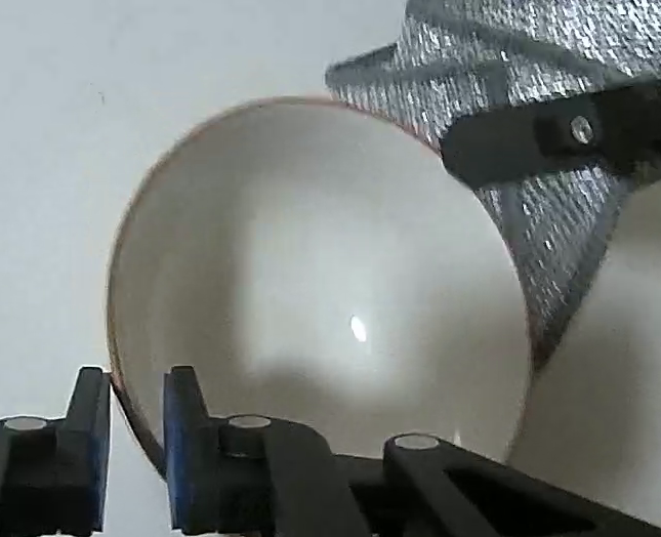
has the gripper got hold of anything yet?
Doesn't look like it, jaws are still open

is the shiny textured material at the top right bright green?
no, it's silver with dark grey edging

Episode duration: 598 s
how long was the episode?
598 s

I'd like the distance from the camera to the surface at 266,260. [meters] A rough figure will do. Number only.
0.20

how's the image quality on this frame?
A bit soft and grainy, but the main shapes are easy to make out.

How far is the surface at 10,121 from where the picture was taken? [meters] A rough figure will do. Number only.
0.22

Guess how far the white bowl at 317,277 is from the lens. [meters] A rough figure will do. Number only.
0.20

